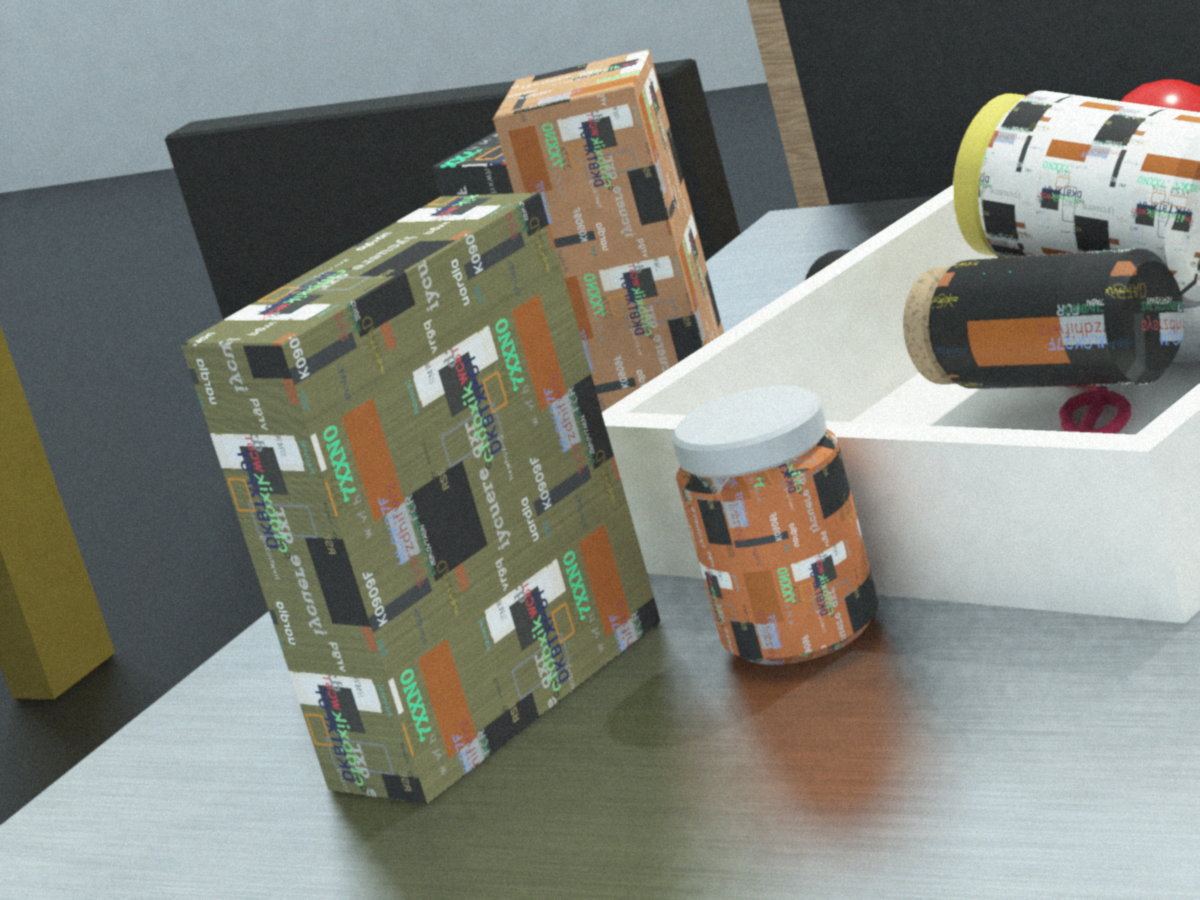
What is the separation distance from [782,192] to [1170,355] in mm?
2945

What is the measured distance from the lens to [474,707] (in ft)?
4.017

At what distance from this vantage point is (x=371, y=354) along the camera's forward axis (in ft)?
3.853

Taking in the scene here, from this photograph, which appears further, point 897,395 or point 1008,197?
point 897,395

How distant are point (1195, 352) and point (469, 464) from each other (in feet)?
1.239

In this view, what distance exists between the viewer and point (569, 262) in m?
1.443

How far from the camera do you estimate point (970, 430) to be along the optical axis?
1223mm

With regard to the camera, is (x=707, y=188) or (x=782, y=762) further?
(x=707, y=188)

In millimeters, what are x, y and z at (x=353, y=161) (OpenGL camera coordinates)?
(-300, 352, -3622)

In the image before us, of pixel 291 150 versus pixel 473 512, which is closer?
pixel 473 512

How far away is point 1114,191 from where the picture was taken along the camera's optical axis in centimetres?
136.0

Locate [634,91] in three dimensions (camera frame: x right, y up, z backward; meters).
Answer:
(0.016, 0.170, -1.408)

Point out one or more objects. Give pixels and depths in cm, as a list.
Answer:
- jar (1081,180): 137.1 cm

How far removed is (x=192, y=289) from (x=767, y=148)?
0.923m

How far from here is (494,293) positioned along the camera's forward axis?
1228 mm

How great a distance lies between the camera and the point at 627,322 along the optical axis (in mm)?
1451

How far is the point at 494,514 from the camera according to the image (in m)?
1.231

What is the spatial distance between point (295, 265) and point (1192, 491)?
2.648m
